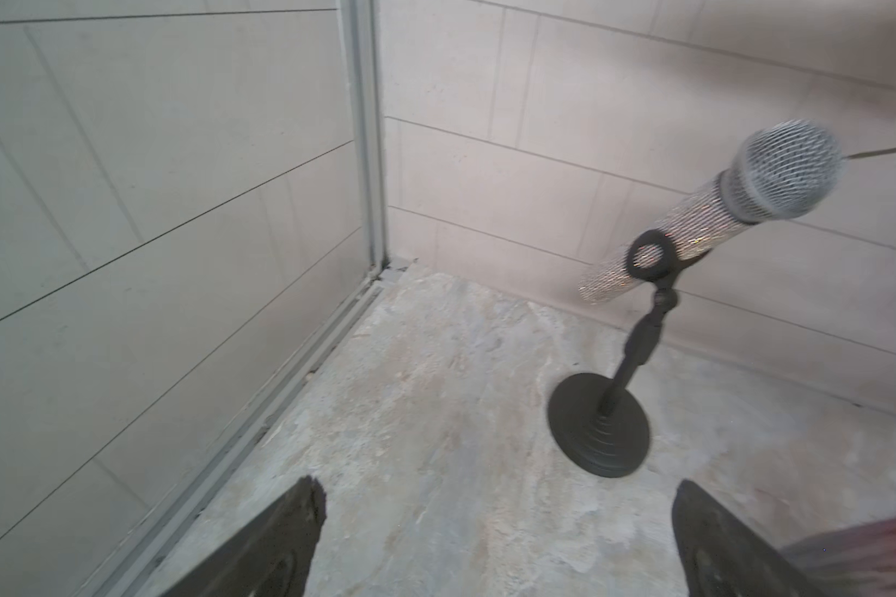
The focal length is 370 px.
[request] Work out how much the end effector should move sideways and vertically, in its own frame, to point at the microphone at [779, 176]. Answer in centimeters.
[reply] right by 15.4 centimeters and up by 4.7 centimeters
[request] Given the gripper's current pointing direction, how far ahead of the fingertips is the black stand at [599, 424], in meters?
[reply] around 0.219 meters
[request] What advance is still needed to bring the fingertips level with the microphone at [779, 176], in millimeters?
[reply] around 140 millimeters
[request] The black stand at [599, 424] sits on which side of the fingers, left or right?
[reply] right
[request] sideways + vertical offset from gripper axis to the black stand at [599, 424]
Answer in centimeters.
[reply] right by 10.7 centimeters and down by 21.2 centimeters
